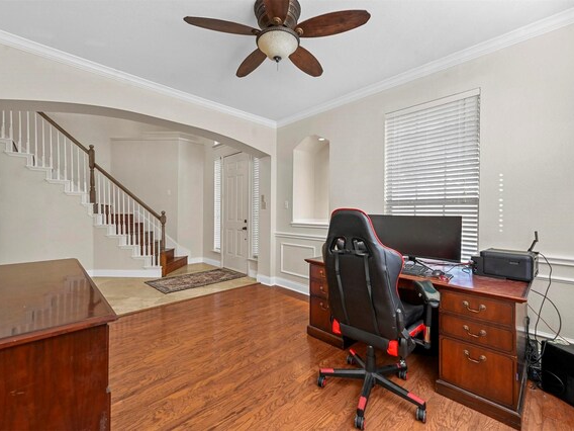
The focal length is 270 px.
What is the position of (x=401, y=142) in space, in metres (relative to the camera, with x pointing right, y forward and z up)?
(1.26, 2.95, 0.80)

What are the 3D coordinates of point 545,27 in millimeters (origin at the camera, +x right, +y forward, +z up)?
(1994, 2085, 1447)

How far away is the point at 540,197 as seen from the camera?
2106 mm

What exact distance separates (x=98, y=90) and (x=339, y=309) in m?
3.08

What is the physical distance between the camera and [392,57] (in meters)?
2.55

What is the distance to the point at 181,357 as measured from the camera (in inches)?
88.9

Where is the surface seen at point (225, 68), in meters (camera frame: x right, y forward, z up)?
(-0.62, 2.72, 1.49)

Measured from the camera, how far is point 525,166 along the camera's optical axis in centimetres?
217

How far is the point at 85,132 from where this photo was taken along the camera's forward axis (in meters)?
5.64

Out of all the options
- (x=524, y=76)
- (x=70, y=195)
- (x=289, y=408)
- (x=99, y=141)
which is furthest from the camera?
(x=99, y=141)

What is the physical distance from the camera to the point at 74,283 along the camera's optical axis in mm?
1470

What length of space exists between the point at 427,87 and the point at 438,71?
0.16m

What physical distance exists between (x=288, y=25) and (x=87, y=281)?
6.80ft

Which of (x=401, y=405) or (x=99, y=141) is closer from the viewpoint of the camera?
(x=401, y=405)

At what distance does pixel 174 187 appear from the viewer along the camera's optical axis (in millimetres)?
6289

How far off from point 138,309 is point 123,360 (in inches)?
48.6

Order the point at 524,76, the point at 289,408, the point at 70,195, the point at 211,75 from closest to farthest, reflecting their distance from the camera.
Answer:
1. the point at 289,408
2. the point at 524,76
3. the point at 211,75
4. the point at 70,195

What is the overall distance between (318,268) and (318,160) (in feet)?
7.62

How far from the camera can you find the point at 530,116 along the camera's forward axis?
85.1 inches

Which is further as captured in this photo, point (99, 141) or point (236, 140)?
point (99, 141)

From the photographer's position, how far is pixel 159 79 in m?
2.94

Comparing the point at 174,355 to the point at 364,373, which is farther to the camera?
the point at 174,355

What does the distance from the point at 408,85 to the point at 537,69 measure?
103 centimetres
